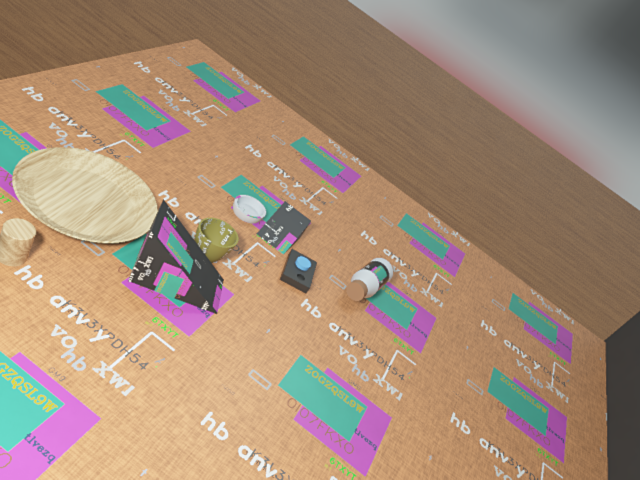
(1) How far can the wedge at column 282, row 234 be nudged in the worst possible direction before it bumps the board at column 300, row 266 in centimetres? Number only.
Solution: 0.5
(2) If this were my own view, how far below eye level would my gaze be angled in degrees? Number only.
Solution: 33
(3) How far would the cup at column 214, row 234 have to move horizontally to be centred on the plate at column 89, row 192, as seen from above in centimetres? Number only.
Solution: 17.3
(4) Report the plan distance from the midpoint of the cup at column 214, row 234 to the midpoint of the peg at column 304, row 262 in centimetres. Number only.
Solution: 14.8
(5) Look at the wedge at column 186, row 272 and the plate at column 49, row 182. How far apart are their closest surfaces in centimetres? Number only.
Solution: 0.5
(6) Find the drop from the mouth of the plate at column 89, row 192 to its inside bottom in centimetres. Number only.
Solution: 1.5
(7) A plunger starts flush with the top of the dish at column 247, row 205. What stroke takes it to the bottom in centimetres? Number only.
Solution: 1.2
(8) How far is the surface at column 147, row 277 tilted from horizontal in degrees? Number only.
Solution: 90
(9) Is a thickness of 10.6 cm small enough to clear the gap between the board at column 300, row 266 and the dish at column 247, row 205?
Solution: nope
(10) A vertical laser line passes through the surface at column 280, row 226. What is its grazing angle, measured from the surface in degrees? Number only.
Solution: 58
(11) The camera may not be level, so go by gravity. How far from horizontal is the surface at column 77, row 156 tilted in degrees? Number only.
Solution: 33
